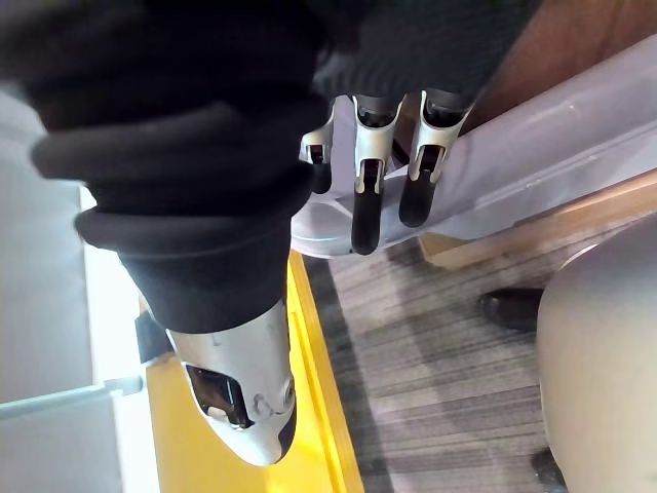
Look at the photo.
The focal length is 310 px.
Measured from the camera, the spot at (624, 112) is 11 cm away.
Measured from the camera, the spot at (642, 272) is 11 cm away.
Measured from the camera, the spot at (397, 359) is 64 cm away.
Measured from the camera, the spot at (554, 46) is 16 cm away.
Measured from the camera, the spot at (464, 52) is 6 cm away.
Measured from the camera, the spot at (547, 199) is 15 cm away.
